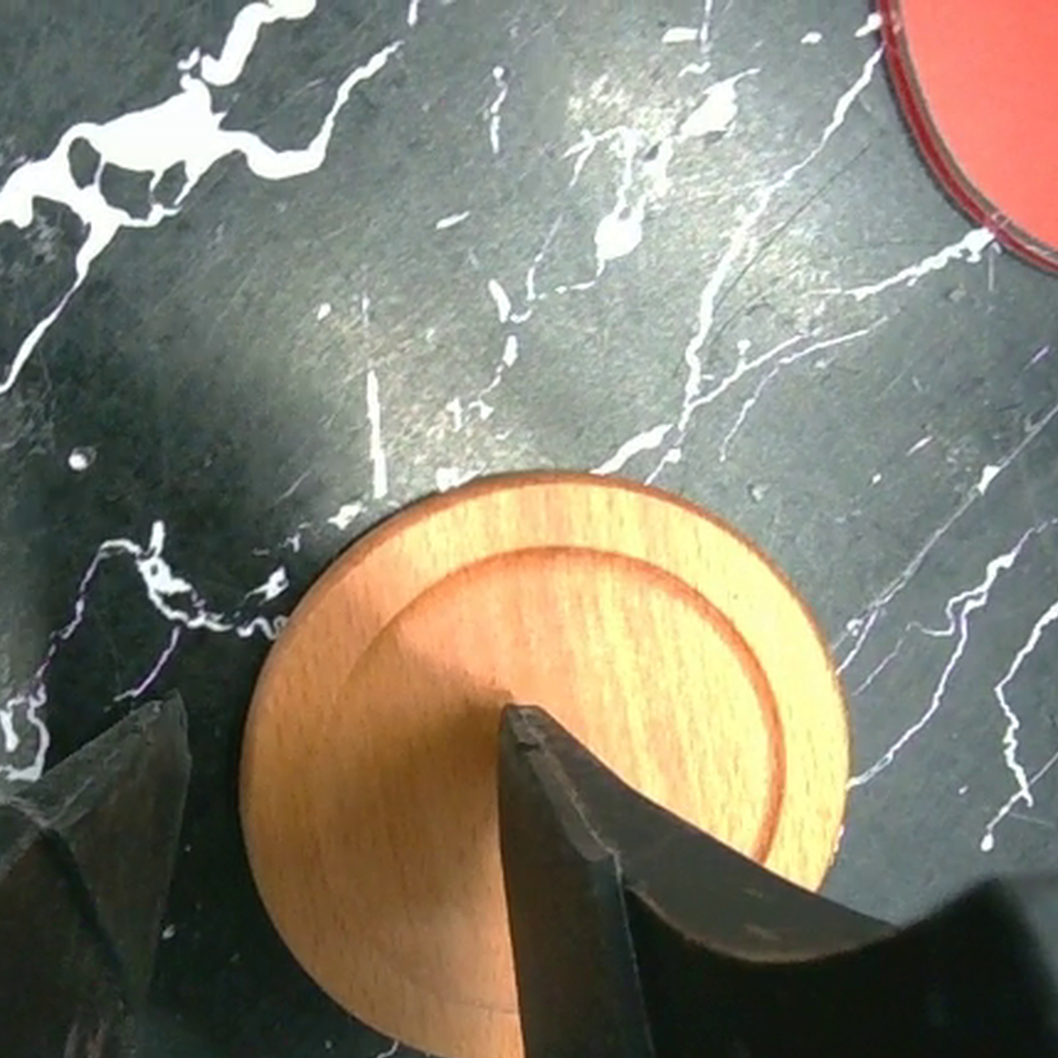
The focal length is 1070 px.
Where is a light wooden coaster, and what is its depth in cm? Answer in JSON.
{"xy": [551, 590], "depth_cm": 15.2}
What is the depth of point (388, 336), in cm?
15.0
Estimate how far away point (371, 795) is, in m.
0.15
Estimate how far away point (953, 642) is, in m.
0.17
